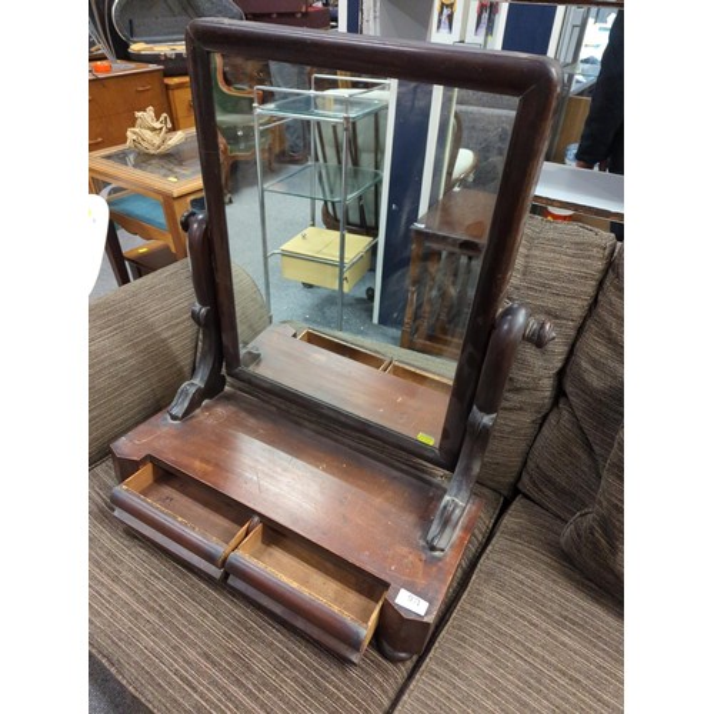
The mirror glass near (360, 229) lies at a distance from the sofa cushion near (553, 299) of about 0.305 m.
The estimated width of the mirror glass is 0.388 m.
